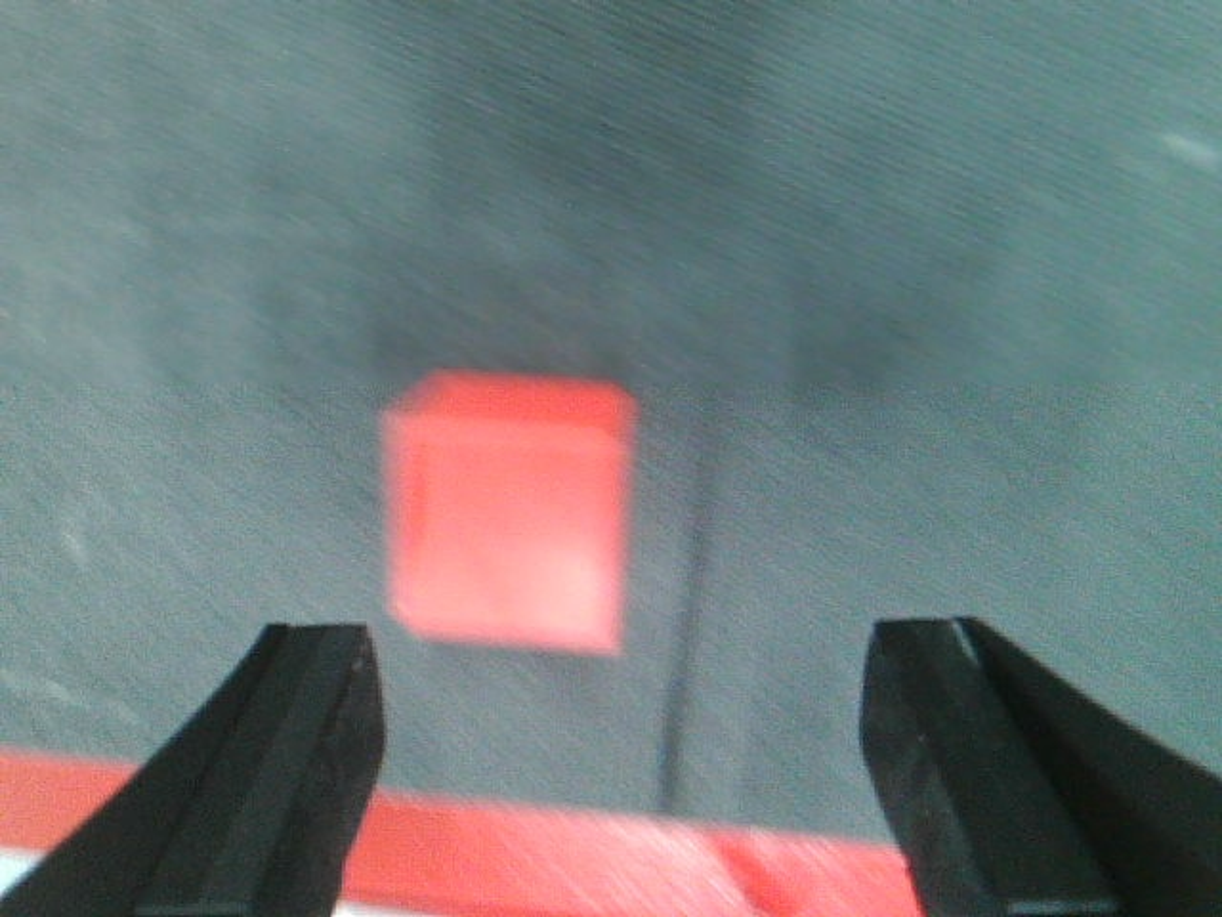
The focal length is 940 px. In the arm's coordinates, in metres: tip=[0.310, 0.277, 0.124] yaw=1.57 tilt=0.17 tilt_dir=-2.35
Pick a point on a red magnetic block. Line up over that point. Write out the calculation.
Red magnetic block: pixel (506, 469)
Where the gripper would land: (627, 583)
Gap right in the image ≈ -0.019 m
Gap up in the image ≈ 0.017 m
Image right, in the arm's axes = (cos(yaw), sin(yaw)) = (cos(1.57), sin(1.57)) = (0.001, 1.000)
Image up, in the arm's axes = (-sin(yaw), cos(yaw)) = (-1.000, 0.001)
Move = gap right · image right + gap up · image up = -0.019 · (0.001, 1.000) + 0.017 · (-1.000, 0.001) = (-0.017, -0.019) m
Goal = tip + move = (0.310, 0.277) + (-0.017, -0.019) = (0.293, 0.258) m
Distance to move = √((-0.017)² + (-0.019)²) = 0.025 m
Lined up before the move (within 0.02 m)? 0.025 ≥ 0.02, so no
